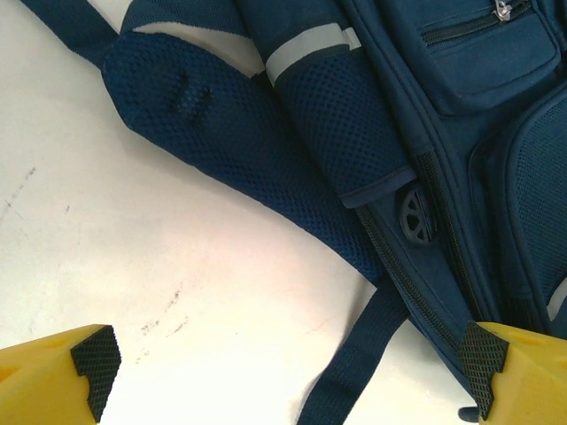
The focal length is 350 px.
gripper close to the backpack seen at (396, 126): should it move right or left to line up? right
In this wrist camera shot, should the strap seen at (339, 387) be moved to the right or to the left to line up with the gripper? left
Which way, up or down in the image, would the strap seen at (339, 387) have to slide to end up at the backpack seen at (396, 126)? up
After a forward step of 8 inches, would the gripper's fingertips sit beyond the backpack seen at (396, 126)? yes
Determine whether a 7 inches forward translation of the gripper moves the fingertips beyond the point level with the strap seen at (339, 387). yes
